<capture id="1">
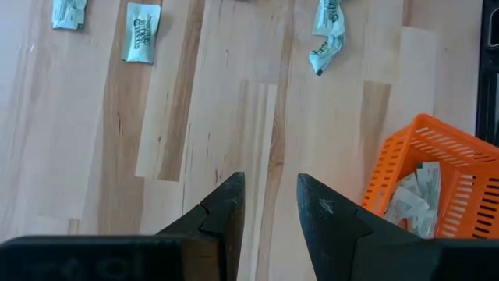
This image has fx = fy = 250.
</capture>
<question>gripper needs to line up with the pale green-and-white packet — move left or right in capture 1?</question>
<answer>left</answer>
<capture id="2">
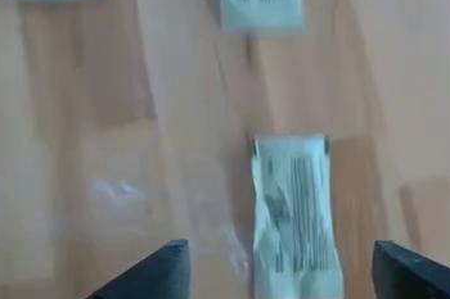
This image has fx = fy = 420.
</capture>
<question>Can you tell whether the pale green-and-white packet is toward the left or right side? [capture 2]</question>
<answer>right</answer>
